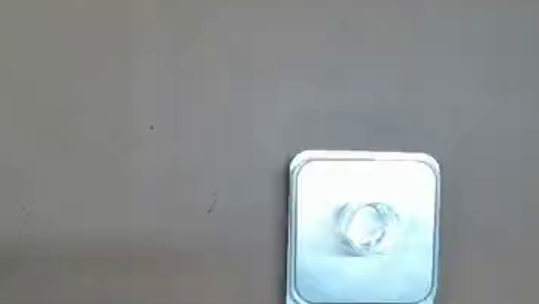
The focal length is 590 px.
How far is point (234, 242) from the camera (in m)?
0.60
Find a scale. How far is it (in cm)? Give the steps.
Pixel: (362, 242)
Endpoints: (287, 251), (436, 255)
Apparent size = √((436 − 287)² + (255 − 251)²) = 149 px
Real size ≈ 14.3 cm
Depth = focal length × real size ÷ apparent size = 590 × 14.3 ÷ 149 = 56.6 cm
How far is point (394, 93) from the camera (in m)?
0.59
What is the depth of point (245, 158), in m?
0.59
